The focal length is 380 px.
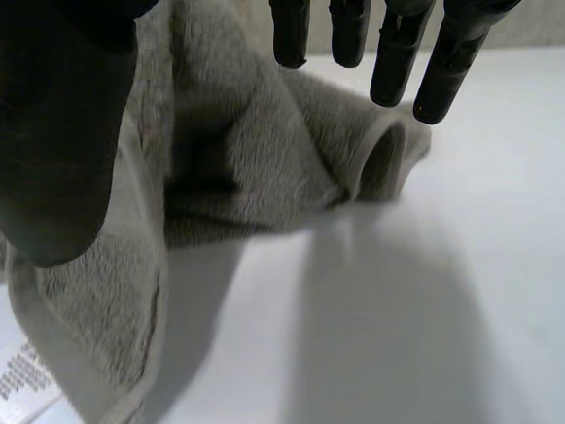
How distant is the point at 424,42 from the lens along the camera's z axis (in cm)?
65.5

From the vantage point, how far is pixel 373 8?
2.100ft

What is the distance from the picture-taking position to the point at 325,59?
2.212 ft

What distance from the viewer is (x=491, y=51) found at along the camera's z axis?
2.059 ft

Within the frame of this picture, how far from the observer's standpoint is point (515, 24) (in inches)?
24.41

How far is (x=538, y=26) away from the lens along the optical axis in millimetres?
617
